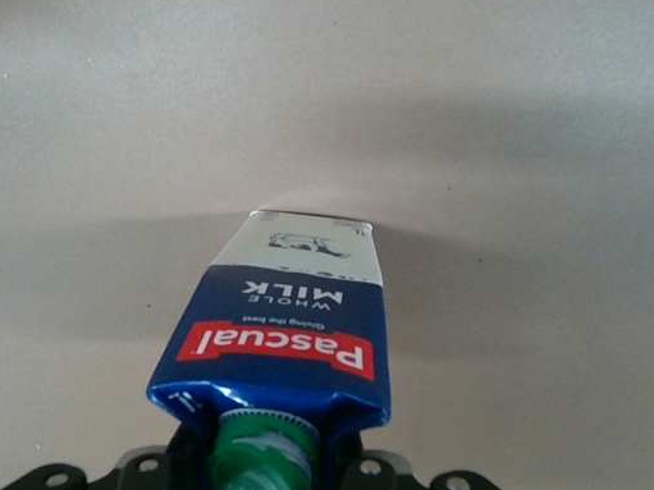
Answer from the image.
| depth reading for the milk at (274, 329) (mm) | 146 |
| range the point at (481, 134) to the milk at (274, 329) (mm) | 201 |
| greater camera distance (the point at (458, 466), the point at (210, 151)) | point at (458, 466) |
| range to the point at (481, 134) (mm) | 293 |
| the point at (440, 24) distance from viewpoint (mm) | 276 |
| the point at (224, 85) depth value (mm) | 283 |
